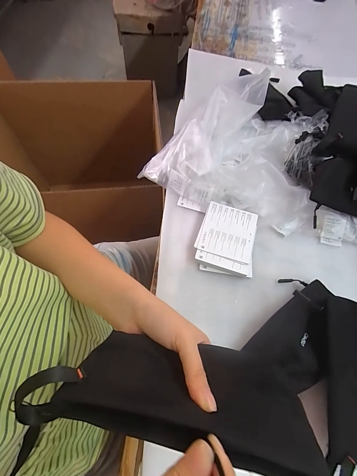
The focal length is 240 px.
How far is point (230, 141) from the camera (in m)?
0.442
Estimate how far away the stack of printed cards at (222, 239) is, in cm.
42.2
